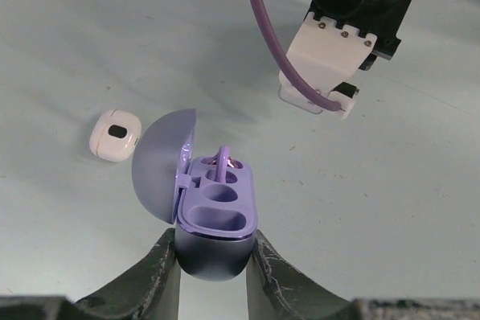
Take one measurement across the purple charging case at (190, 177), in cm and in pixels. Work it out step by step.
Actual size ~ 6.1 cm
Edge pixels: (155, 122), (246, 265)
Apparent size = sqrt((246 - 155)**2 + (265 - 122)**2) = 169 px
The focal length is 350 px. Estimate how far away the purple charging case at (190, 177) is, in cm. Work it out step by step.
Depth = focal length * actual size / apparent size = 350 * 6.1 / 169 = 12.6 cm
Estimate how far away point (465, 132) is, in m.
0.348
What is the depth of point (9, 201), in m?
0.349
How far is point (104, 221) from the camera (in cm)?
33.8
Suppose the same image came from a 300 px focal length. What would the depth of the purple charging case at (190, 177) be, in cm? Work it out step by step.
Depth = focal length * actual size / apparent size = 300 * 6.1 / 169 = 10.8 cm
